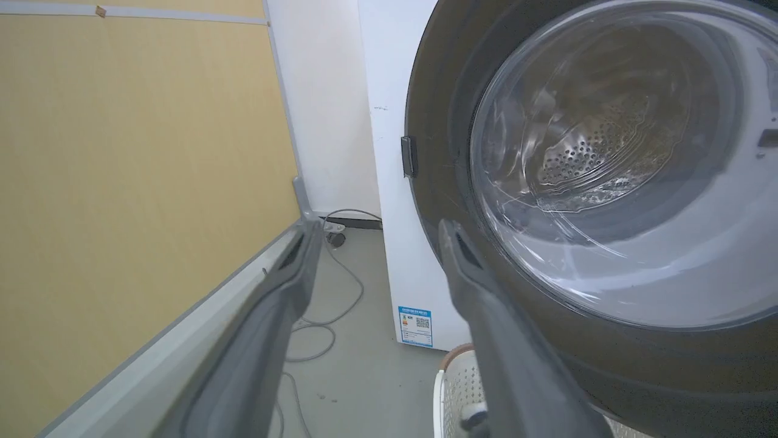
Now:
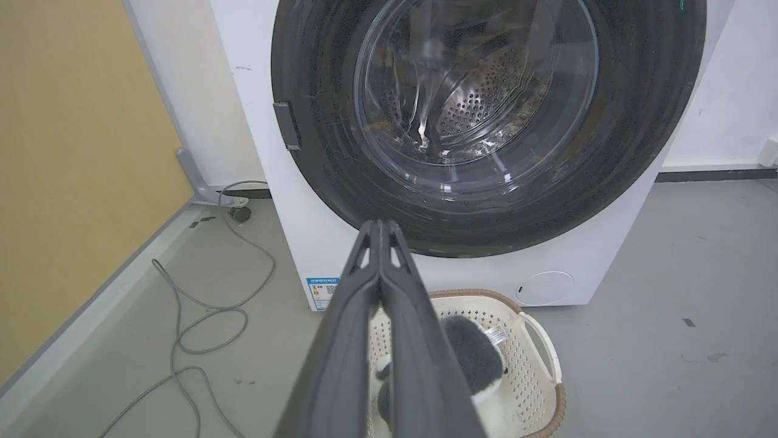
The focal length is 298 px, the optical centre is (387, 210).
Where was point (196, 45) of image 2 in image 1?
[322, 93]
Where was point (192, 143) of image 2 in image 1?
[306, 174]
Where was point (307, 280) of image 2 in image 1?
[399, 308]
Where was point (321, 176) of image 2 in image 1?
[431, 207]
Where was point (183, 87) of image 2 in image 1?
[307, 127]
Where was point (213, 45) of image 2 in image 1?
[335, 94]
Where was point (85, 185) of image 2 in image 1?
[224, 200]
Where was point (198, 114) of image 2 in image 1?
[314, 149]
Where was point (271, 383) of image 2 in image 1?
[352, 404]
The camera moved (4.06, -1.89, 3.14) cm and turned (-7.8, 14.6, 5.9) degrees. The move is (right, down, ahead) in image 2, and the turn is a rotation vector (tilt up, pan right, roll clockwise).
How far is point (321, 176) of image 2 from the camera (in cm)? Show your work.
Match in image 1: (431, 207)
Lens distortion: small
With the camera's turn undone = (431, 207) rotated by (7.8, -14.6, -5.9) degrees = (352, 165)
Disparity in x = 352 − 321 = 31 px
Pixels from centre = 352 − 387 = -35 px
Depth = (focal length × move right − pixels from centre × move ahead) ÷ disparity = (298 × 4.06 − (-35) × 3.14) ÷ 31 = (1209.88 − (-109.9)) ÷ 31 = 1319.78 ÷ 31 = 42.6 cm
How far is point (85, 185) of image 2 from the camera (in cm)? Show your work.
Match in image 1: (224, 200)
Lens distortion: too large to triangulate
Depth ≈ 69.5 cm
